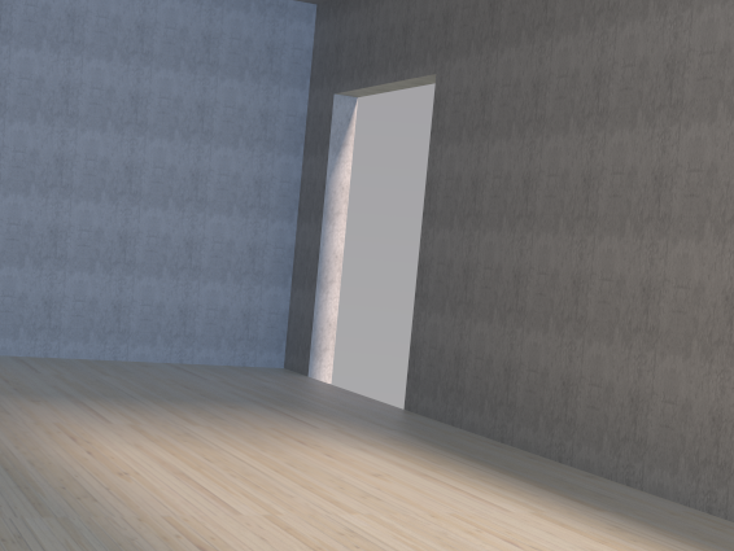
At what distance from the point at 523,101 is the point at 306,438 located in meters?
2.14

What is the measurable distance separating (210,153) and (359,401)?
90.9 inches

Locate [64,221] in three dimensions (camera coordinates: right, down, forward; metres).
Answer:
(-2.12, -0.38, 7.93)

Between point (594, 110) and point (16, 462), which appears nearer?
point (16, 462)

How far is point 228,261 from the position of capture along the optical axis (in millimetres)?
8515

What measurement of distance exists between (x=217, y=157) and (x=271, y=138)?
46 cm

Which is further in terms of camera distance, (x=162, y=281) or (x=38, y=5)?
(x=162, y=281)

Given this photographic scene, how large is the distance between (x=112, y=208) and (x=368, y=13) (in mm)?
2247

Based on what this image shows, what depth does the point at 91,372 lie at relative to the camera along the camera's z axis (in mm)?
7349

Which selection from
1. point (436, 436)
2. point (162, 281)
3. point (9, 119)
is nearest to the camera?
point (436, 436)

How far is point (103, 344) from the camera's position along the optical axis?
8.11 meters

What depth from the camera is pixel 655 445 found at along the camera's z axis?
16.8 feet

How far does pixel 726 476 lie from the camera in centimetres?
475

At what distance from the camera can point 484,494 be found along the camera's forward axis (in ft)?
15.5

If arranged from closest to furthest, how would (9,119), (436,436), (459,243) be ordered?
(436,436) → (459,243) → (9,119)

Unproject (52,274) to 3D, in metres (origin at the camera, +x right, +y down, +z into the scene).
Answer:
(-2.20, -0.01, 7.92)

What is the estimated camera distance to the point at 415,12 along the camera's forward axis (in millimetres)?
7340

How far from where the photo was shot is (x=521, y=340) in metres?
6.06

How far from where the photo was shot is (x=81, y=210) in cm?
799

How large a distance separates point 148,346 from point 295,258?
1310 millimetres

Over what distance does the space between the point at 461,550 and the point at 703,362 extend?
1.67 metres

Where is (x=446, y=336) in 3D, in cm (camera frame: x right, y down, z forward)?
(46, 35, 672)

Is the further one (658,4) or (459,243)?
(459,243)
